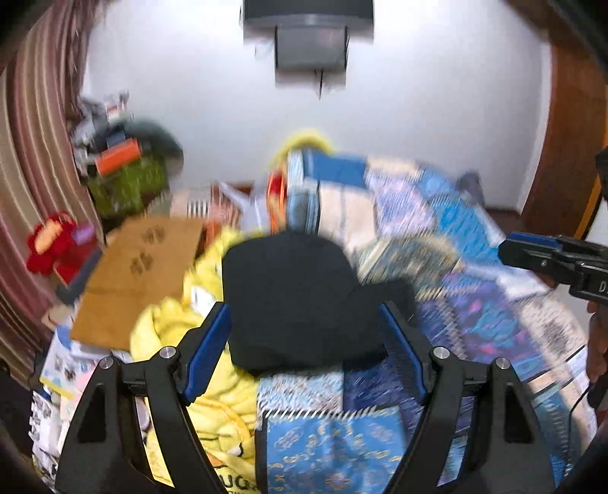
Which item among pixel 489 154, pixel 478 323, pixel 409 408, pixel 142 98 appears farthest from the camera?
pixel 489 154

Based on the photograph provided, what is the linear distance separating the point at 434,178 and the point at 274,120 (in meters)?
1.003

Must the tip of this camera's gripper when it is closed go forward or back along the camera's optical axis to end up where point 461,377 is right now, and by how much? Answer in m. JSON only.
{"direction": "back", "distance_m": 0.072}

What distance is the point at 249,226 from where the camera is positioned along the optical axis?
56.1cm

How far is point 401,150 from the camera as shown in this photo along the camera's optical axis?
4.532 feet

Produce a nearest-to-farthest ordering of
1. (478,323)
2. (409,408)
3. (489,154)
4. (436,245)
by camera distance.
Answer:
1. (409,408)
2. (478,323)
3. (436,245)
4. (489,154)

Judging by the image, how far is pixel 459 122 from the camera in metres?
1.197

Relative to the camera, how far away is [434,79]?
3.387 ft

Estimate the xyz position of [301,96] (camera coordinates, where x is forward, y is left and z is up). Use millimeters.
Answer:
(1177, 20, 878)

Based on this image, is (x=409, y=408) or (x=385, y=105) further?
(x=385, y=105)

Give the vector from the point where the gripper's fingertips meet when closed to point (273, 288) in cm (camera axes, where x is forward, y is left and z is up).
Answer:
(20.8, 4.6, -2.9)

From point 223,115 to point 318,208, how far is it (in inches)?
43.87

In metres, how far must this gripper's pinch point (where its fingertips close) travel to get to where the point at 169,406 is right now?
0.095

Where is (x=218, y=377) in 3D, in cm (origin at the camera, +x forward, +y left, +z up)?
(26.8, 11.9, -18.3)

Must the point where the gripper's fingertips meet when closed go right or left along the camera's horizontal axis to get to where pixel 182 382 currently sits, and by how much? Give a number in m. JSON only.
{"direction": "left", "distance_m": 0.038}

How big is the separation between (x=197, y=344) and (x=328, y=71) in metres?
1.456

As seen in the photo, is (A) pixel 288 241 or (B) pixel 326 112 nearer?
(A) pixel 288 241

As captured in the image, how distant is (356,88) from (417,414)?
1.482 m

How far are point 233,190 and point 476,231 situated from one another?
89.3 cm

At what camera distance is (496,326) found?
0.286 m

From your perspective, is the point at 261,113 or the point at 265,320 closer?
the point at 265,320

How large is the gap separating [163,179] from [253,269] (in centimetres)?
141.9

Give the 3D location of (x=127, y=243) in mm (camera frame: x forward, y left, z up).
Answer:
(585, 564, 7)

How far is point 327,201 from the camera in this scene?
58.3 centimetres

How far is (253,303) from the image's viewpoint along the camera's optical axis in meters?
0.320

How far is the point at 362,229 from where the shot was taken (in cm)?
59.3

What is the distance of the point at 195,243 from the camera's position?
623 mm
